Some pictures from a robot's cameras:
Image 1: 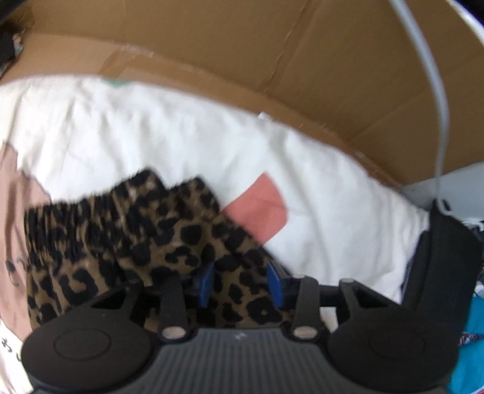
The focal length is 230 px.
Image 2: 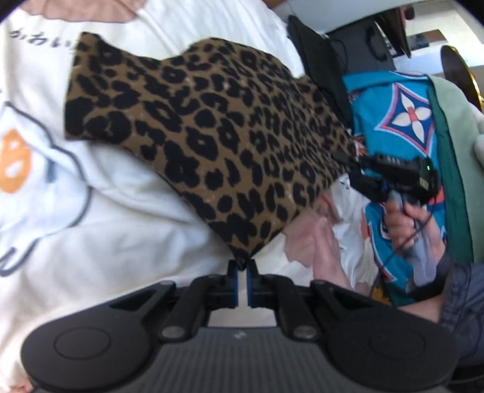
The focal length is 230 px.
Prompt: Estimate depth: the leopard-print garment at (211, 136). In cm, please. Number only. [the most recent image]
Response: 17.2

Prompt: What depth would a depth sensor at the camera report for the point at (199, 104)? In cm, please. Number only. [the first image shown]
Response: 18.5

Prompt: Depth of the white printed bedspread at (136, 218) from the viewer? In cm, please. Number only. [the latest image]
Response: 13.2

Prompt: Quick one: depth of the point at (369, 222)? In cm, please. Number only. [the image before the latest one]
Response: 20.1

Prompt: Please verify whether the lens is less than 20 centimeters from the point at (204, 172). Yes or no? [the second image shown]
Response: yes

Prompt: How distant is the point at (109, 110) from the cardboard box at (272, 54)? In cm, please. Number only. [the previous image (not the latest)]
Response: 18.1

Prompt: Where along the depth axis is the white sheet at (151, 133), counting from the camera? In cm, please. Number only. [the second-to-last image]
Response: 17.3

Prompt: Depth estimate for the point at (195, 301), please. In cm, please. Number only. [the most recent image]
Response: 7.6

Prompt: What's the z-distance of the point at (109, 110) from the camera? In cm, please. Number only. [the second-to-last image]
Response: 16.6

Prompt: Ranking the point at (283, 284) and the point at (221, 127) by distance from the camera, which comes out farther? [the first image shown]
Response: point at (221, 127)

